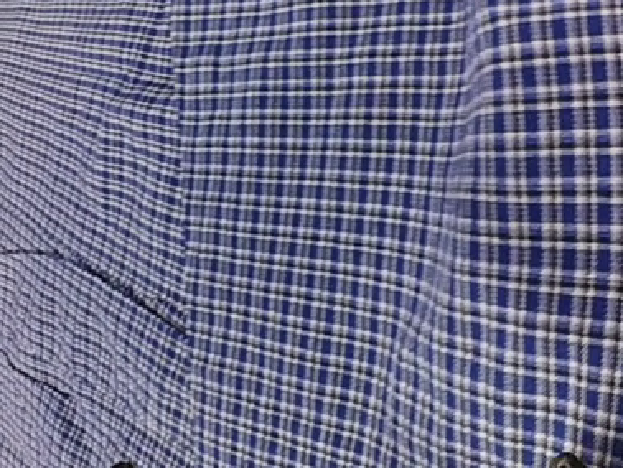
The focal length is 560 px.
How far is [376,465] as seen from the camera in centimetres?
15.8

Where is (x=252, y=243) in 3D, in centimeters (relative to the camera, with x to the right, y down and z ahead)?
(-2.0, 0.3, 18.7)

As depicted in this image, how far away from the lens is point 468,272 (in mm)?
134

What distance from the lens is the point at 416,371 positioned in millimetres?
148

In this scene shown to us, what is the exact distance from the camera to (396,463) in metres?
0.15

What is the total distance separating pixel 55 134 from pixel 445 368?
23.4 centimetres

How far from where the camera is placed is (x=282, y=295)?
180mm

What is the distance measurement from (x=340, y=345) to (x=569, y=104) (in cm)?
9.5

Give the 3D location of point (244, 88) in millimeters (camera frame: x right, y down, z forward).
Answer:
(-23, -50, 189)

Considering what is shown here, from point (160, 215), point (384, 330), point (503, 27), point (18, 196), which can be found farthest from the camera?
point (18, 196)

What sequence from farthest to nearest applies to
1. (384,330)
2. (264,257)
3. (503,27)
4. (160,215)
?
(160,215) → (264,257) → (384,330) → (503,27)

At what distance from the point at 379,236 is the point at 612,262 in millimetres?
66

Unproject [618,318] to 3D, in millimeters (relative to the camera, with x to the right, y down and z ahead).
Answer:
(69, 20, 113)

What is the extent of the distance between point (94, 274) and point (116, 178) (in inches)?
1.89

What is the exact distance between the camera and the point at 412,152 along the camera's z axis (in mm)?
152

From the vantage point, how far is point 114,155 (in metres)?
0.23

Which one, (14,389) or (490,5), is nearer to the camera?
(490,5)

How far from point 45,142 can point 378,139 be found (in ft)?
0.68

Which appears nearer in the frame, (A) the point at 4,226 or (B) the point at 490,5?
(B) the point at 490,5

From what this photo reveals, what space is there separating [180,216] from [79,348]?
0.335 feet

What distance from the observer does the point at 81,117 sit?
10.10 inches

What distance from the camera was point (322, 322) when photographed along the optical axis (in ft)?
0.56

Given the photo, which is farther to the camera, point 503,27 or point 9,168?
point 9,168
